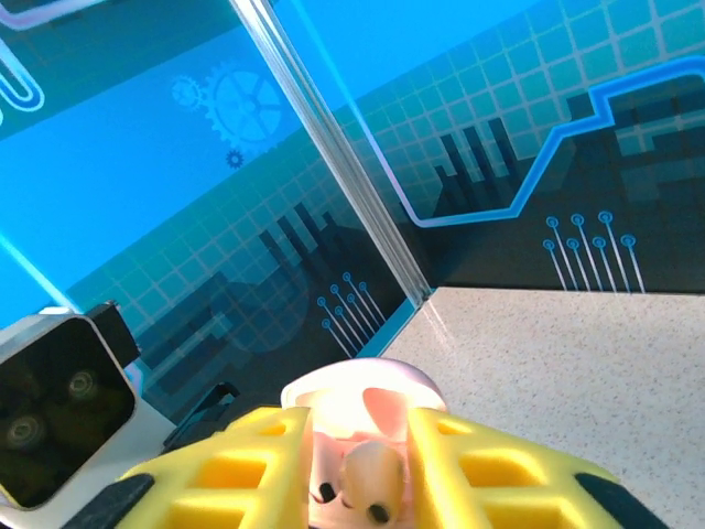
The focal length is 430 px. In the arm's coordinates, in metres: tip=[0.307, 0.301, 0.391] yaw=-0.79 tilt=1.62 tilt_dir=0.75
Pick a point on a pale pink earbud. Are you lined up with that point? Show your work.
Pale pink earbud: pixel (371, 477)
Spot straight below the gripper: (381, 457)
Gap right in the image ≈ -0.003 m
Gap up in the image ≈ -0.004 m
Image right, in the arm's axes = (cos(yaw), sin(yaw)) = (cos(-0.79), sin(-0.79)) = (0.704, -0.710)
Image up, in the arm's axes = (-sin(yaw), cos(yaw)) = (0.710, 0.704)
Move = gap right × image right + gap up × image up = -0.003 × (0.704, -0.710) + (-0.004) × (0.710, 0.704) = (-0.005, -0.001) m
Goal = tip + move = (0.307, 0.301) + (-0.005, -0.001) = (0.302, 0.300) m
Distance to move = √((-0.005)² + (-0.001)²) = 0.005 m
Lined up (within 0.02 m)? 0.005 < 0.02, so yes
